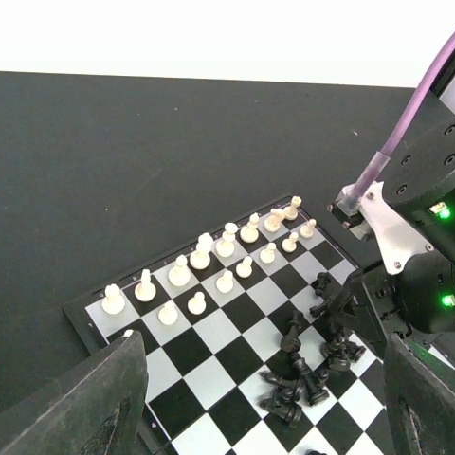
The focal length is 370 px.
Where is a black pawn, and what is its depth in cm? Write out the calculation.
Location: (291, 343)
Opposite edges: (290, 353), (291, 319)
Size in pixels = √((291 - 290)² + (353 - 319)²) = 34 px
True size ≈ 3.1 cm
Depth = focal length × true size / size in pixels = 370 × 3.1 / 34 = 33.7 cm
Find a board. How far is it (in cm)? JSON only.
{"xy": [207, 360], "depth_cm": 31.0}
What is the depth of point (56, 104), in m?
0.47
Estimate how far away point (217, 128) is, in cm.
53.3
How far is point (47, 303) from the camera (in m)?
0.32
